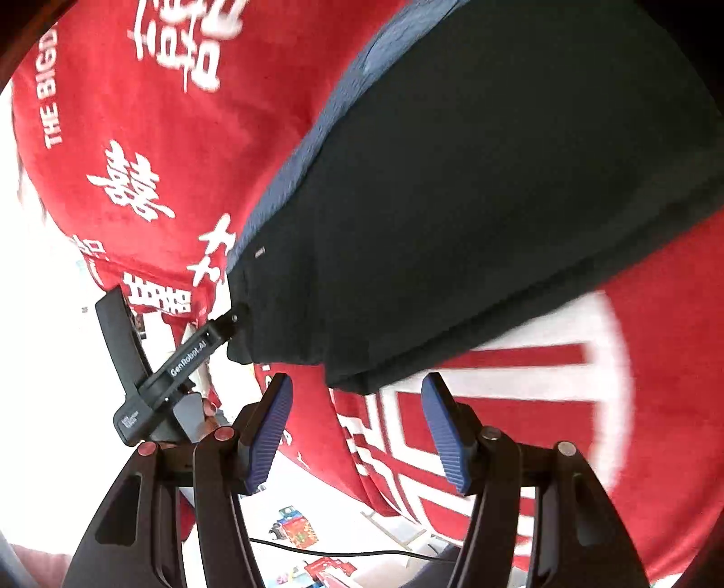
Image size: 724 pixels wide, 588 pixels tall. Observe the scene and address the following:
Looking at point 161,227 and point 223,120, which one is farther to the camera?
point 161,227

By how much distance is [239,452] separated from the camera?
7.0cm

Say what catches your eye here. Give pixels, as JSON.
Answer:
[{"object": "red blanket", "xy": [136, 158]}, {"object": "bright white floor", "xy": [45, 317]}, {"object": "black cable", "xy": [344, 554]}, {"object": "pants", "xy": [475, 204]}]

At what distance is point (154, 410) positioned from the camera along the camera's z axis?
0.188 metres

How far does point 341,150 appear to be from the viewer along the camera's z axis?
0.647 ft

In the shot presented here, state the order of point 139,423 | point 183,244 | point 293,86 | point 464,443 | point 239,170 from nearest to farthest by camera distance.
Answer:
point 464,443
point 139,423
point 293,86
point 239,170
point 183,244

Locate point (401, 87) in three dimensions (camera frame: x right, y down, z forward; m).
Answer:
(0.029, -0.140, 0.135)

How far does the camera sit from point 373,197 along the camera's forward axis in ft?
0.576

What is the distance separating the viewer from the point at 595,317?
10.3 centimetres

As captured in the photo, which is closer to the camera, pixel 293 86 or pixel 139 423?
pixel 139 423

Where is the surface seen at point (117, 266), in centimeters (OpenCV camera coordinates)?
(-89.9, -15.4, 75.4)

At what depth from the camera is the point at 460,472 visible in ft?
0.212

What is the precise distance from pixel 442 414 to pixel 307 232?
224 millimetres

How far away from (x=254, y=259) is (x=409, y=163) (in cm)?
29.5

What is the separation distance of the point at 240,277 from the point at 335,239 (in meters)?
0.279

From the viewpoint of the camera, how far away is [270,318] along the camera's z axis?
353 mm

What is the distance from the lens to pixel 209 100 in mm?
236

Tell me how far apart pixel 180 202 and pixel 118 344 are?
35.2cm
